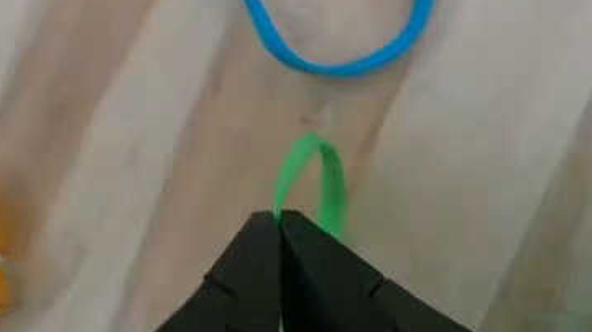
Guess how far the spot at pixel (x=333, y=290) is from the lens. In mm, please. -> It's about 74 mm away.
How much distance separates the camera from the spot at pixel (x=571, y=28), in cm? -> Around 13.2 cm.
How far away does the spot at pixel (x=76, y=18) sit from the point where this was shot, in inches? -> Approximately 4.6 in.
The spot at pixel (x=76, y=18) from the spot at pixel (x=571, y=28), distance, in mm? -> That's roughly 116 mm.
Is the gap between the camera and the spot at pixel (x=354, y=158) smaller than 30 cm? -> Yes.
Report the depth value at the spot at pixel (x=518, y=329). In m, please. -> The depth is 0.145 m.
